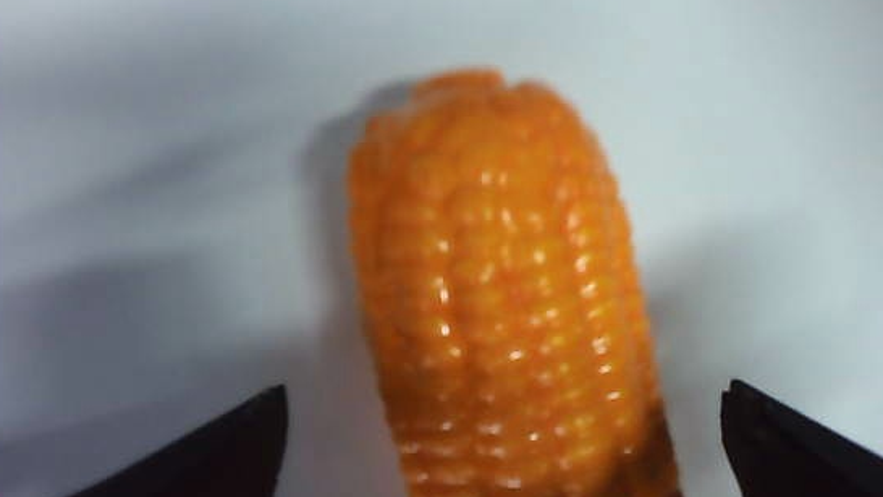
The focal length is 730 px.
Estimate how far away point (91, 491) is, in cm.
8.3
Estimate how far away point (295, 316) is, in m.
0.160
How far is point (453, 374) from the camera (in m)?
0.119
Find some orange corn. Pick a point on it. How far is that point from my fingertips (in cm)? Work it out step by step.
Where the fingertips would meet: pixel (507, 408), depth: about 13.3 cm
Orange corn: pixel (510, 407), depth: about 11.8 cm
Ahead = object depth - fingertip depth = 11.8 - 13.3 = -1.5 cm
Right of the fingertips: about 0.0 cm
Down from the fingertips: about -0.3 cm
Distance = sqrt(ahead^2 + right^2 + down^2) = sqrt((-1.5)^2 + 0.0^2 + (-0.3)^2) = 1.5 cm
